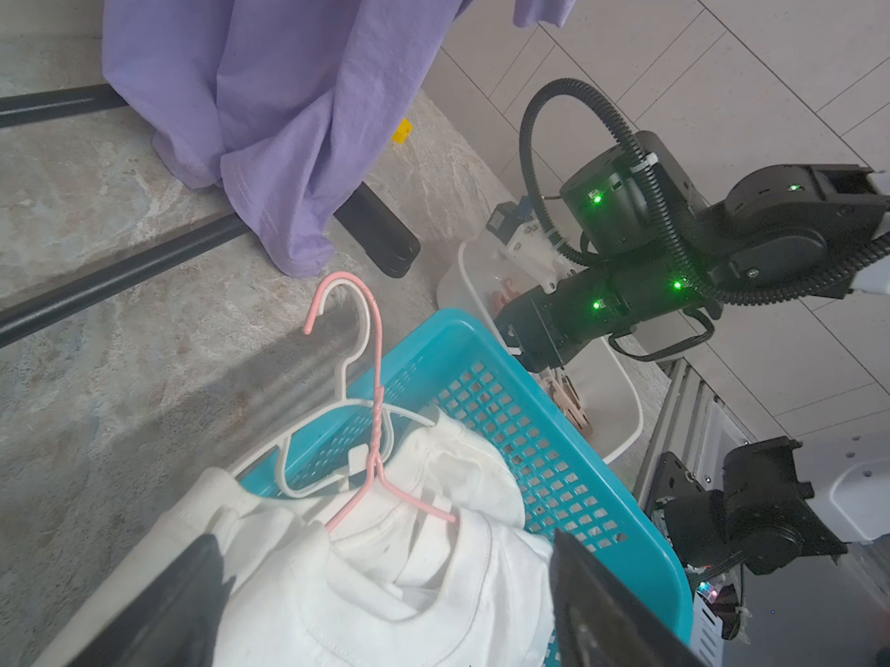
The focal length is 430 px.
Does the end effector have to travel left to line up with the teal basket at (x=451, y=366)? (Y/N) N
Is the white garment at (x=446, y=464) positioned less than 0.1 metres from the arm's fingertips? (Y/N) N
Report the distance the teal basket at (x=451, y=366) lies ahead of the fingertips along the gripper's heading. Measure in meters. around 0.227 metres
